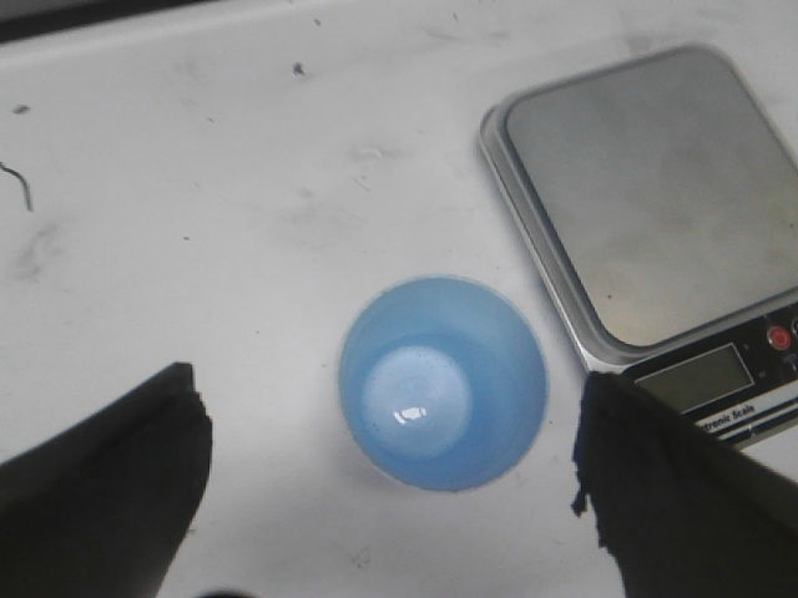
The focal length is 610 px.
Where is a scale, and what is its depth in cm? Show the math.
Pixel: (644, 171)
Edges: (599, 72), (767, 433)
Size in the image = √((767 − 599)² + (433 − 72)²) = 398 px
Physical size ≈ 19.3 cm
Depth = focal length × physical size ÷ size in the image = 610 × 19.3 ÷ 398 = 29.6 cm
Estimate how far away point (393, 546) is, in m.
0.27
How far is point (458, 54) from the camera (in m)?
0.36
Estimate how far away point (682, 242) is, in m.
0.29
